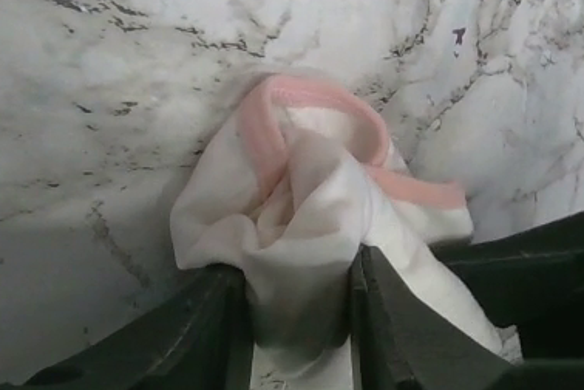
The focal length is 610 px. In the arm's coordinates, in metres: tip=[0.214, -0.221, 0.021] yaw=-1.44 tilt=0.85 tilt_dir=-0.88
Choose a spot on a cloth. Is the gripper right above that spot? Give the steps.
Cloth: pixel (300, 181)
Where the gripper would land: (266, 238)
Offset right in the picture ≈ -0.005 m (measured in the arm's xy plane; from this camera angle, the point appears right of the landing spot)
Offset up in the picture ≈ 0.025 m
Picture right, in the arm's axes = (cos(yaw), sin(yaw)) = (cos(-1.44), sin(-1.44)) = (0.130, -0.991)
Picture up, in the arm's axes = (-sin(yaw), cos(yaw)) = (0.991, 0.130)
Move = offset right * picture right + offset up * picture up = -0.005 * (0.130, -0.991) + 0.025 * (0.991, 0.130) = (0.024, 0.008) m
Goal = tip + move = (0.214, -0.221) + (0.024, 0.008) = (0.238, -0.213) m
Distance to move = sqrt(0.024^2 + 0.008^2) = 0.025 m
Lined up (within 0.02 m)? 0.025 >= 0.02, so no
